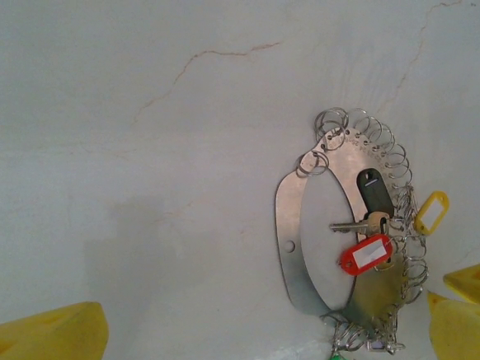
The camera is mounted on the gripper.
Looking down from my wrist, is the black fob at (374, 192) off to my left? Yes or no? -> No.
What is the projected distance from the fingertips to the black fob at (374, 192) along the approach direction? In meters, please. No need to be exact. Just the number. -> 0.18
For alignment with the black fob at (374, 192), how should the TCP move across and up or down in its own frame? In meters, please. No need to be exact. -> right: 0.09, down: 0.04
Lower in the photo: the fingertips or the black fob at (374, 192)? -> The fingertips.
